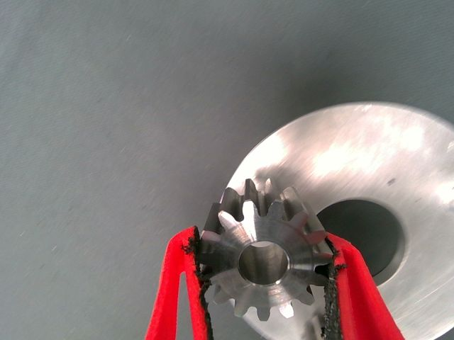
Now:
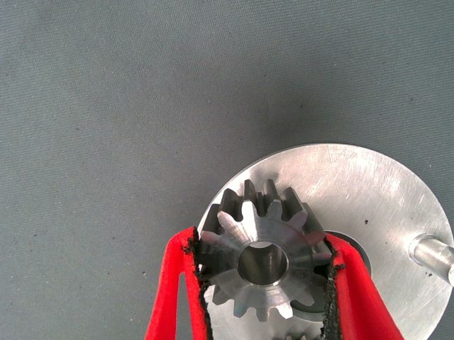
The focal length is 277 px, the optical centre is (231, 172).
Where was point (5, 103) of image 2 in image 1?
[30, 80]
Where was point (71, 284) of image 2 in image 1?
[107, 253]
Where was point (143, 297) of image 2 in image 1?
hidden
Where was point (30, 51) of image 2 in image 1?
[47, 24]
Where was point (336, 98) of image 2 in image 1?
[366, 44]
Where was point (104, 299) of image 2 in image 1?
[139, 267]
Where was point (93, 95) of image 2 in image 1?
[112, 65]
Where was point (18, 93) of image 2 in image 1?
[40, 69]
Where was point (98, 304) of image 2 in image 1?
[133, 272]
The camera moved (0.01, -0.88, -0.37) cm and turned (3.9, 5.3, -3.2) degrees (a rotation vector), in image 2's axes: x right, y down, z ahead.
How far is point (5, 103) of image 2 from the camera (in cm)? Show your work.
Match in image 1: (30, 80)
Lens distortion: small
Corrected for the turn = (30, 80) rotated by (-3.9, -5.3, 3.2) degrees = (-1, 82)
Parallax in y = 82 - 103 = -21 px
Pixels from centre = 82 - 172 = -90 px
Depth = (focal length · move down - pixels from centre · move ahead) / parallax = (277 · (-0.88) - (-90) · (-0.37)) / (-21) = (-243.76 - 33.3) / (-21) = -277.06 / (-21) = 13.2 cm
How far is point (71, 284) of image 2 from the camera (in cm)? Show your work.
Match in image 1: (107, 253)
Lens distortion: small
Corrected for the turn = (107, 253) rotated by (-3.9, -5.3, 3.2) degrees = (66, 270)
Parallax in y = 270 - 284 = -14 px
Pixels from centre = 270 - 172 = 98 px
Depth = (focal length · move down - pixels from centre · move ahead) / parallax = (277 · (-0.88) - 98 · (-0.37)) / (-14) = (-243.76 - (-36.26)) / (-14) = -207.5 / (-14) = 14.8 cm
